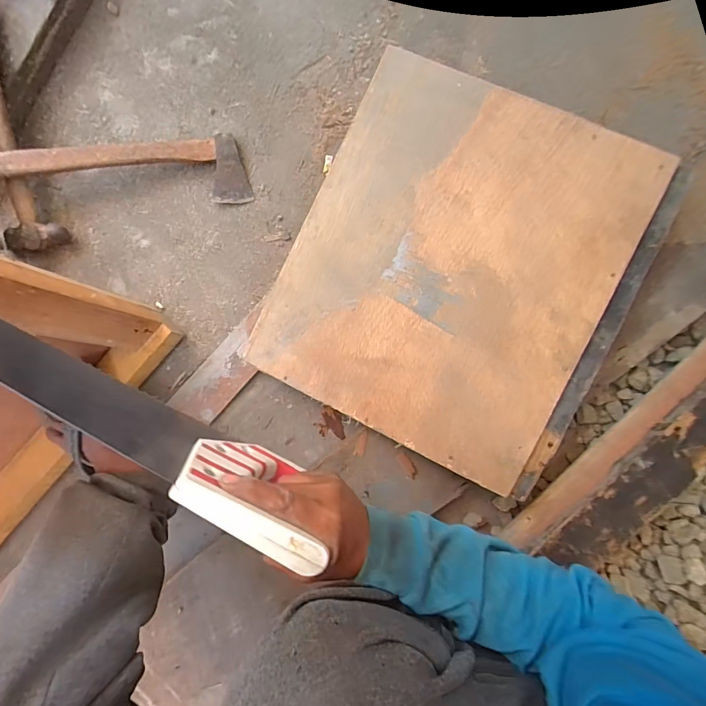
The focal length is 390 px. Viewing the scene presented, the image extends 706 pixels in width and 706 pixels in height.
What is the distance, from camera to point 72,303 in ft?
1.409

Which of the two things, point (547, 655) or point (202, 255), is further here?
point (202, 255)

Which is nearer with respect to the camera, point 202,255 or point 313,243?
point 313,243

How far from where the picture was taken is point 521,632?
32.9 centimetres

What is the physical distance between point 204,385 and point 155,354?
3.32 inches

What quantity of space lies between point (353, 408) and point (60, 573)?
14.14 inches

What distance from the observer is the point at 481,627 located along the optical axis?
1.098 ft

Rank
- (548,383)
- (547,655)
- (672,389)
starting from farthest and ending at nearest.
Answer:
(672,389), (548,383), (547,655)

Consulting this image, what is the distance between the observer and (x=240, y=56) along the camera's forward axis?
59.9cm

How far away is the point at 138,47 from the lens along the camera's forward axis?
59.6 cm

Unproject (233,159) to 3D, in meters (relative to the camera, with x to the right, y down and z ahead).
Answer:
(-0.180, -0.293, 0.593)

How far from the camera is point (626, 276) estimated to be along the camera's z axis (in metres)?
0.508

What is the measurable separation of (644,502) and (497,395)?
0.813ft

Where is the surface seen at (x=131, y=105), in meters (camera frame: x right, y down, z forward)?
(-0.340, -0.380, 0.601)

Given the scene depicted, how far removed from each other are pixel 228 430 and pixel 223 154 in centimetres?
42.3

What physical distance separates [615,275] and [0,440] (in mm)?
867

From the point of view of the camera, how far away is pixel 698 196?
0.557 metres

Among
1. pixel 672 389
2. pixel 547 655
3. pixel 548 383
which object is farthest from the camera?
pixel 672 389

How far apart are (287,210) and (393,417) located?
359 millimetres

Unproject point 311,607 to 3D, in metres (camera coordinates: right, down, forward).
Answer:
(-0.026, 0.162, 0.249)

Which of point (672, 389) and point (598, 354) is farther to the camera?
point (672, 389)

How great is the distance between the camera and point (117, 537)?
43.9 cm

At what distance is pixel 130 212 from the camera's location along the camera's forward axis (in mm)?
611
